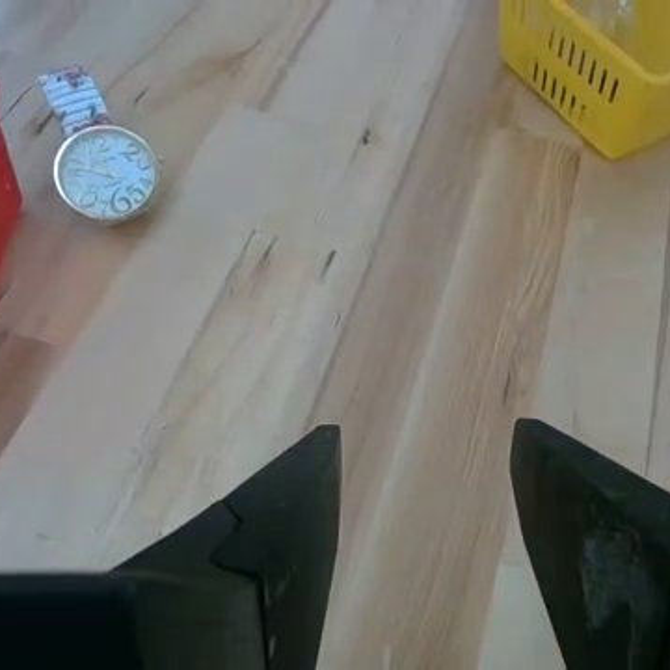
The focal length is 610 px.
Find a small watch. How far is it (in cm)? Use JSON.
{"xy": [107, 164], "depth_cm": 24.9}
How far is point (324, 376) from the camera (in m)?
0.23
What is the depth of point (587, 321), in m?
0.24
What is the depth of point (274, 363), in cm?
23.2
